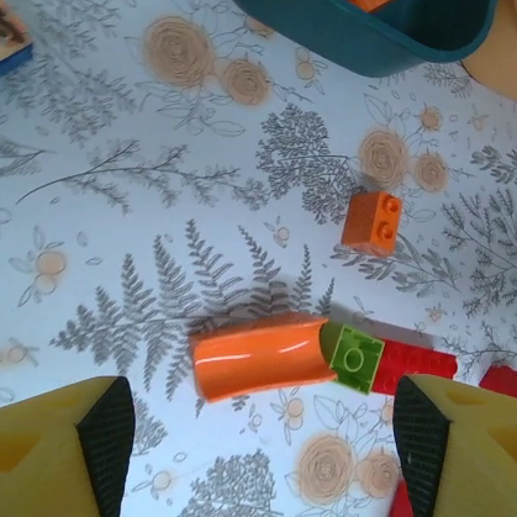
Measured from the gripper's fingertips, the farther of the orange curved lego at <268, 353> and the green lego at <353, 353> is the green lego.
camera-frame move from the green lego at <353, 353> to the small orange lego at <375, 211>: 1.3 centimeters right, 8.1 centimeters up and 0.3 centimeters forward
